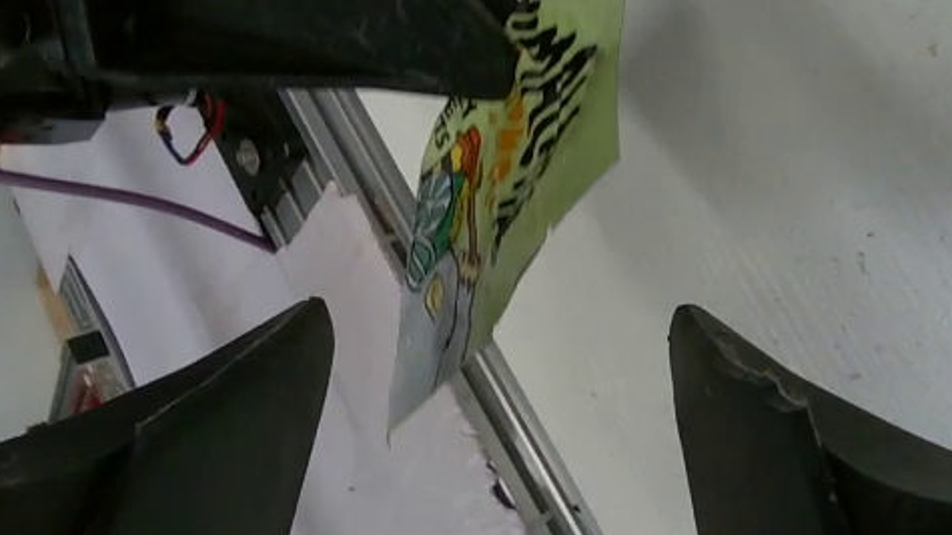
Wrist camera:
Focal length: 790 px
Quick sanity check: is the yellow bar wrapper closer than 20 millimeters to the end effector tips?
(A) No
(B) Yes
A
